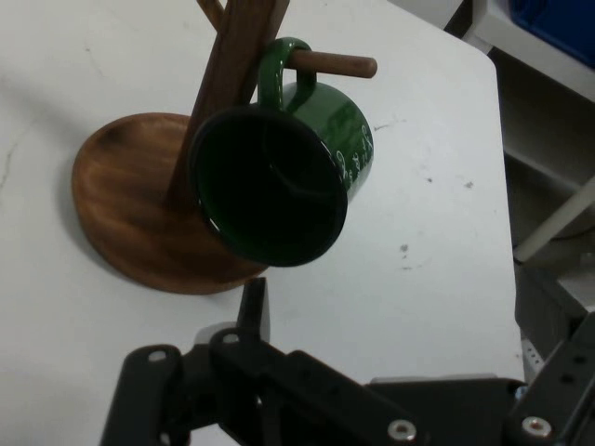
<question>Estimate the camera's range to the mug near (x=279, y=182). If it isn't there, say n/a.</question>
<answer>About 14.5 inches from the camera.</answer>
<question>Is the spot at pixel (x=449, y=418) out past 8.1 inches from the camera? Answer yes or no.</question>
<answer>no</answer>
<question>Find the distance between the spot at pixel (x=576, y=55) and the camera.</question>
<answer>Its depth is about 44.6 inches.</answer>
